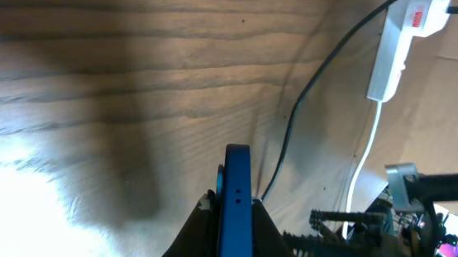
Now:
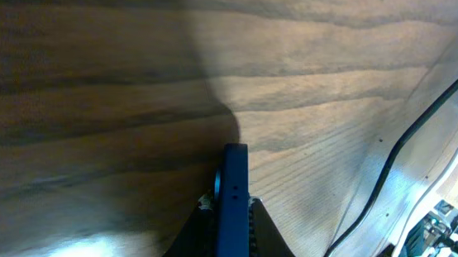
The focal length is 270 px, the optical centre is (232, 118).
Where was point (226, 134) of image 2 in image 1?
[155, 103]
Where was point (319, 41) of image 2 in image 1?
[205, 48]
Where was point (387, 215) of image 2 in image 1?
[324, 188]
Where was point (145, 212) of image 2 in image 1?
[111, 150]
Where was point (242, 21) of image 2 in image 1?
[153, 39]
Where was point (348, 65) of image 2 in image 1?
[233, 62]
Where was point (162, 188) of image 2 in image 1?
[120, 135]
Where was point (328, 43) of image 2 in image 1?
[212, 49]
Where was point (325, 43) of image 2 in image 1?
[210, 49]
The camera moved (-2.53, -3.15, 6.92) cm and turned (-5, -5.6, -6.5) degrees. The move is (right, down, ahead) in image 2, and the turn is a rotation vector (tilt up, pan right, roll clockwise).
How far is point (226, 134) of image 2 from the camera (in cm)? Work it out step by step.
Same point in image 1: (155, 103)
Lens distortion: small
Without the rotation = (155, 103) rotated by (5, 5.6, 6.5) degrees = (186, 73)
Shift in y = 73 - 134 = -61 px
Pixels from centre = 73 - 118 = -45 px
Depth = (focal length · move down - pixels from centre · move ahead) / shift = (270 · (-3.15) - (-45) · 6.92) / (-61) = (-850.5 - (-311.4)) / (-61) = -539.1 / (-61) = 8.8 cm
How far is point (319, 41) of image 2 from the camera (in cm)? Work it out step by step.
Same point in image 1: (205, 48)
Lens distortion: small
Without the rotation = (205, 48) rotated by (5, 5.6, 6.5) degrees = (241, 21)
Shift in x = 241 - 319 = -78 px
Pixels from centre = 241 - 232 = 9 px
Depth = (focal length · move right - pixels from centre · move ahead) / shift = (270 · (-2.53) - 9 · 6.92) / (-78) = (-683.1 - 62.28) / (-78) = -745.38 / (-78) = 9.6 cm
